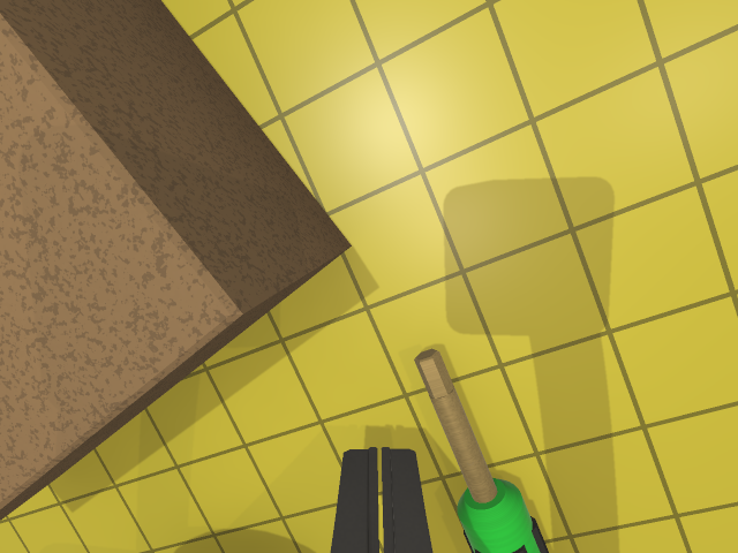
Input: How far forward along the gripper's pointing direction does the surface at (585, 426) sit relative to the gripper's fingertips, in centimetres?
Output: around 0.6 cm
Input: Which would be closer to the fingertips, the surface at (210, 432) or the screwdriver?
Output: the screwdriver
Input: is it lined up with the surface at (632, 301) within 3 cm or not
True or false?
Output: false
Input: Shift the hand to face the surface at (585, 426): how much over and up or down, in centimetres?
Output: 5.2 cm to the right; 0.6 cm up
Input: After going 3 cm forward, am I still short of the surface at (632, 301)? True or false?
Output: false
